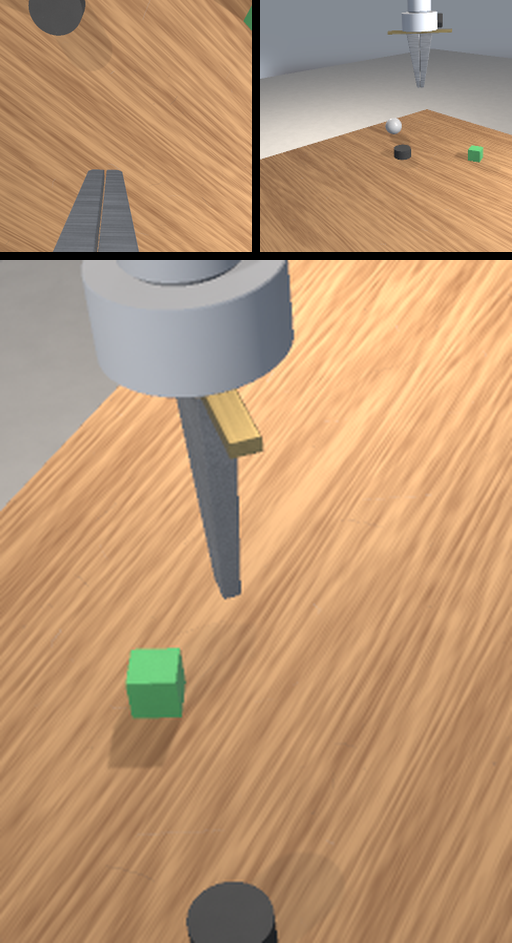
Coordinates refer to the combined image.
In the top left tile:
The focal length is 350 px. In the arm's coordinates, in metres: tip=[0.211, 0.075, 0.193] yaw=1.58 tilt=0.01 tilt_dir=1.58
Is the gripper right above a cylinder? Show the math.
Cylinder: at (57, 15)
Spot straight below the gripper: (118, 37)
Gap right in the image ≈ -0.045 m
Gap up in the image ≈ 0.023 m
Image right, in the arm's axes = (cos(yaw), sin(yaw)) = (cos(1.58), sin(1.58)) = (-0.009, 1.000)
Image up, in the arm's axes = (-sin(yaw), cos(yaw)) = (-1.000, -0.009)
Move = gap right * image right + gap up * image up = -0.045 * (-0.009, 1.000) + 0.023 * (-1.000, -0.009) = (-0.023, -0.045) m
New position = tip + move = (0.211, 0.075) + (-0.023, -0.045) = (0.188, 0.030) m
Distance to move = sqrt((-0.023)^2 + (-0.045)^2) = 0.051 m
Lined up (within 0.02 m)? 0.051 >= 0.02, so no
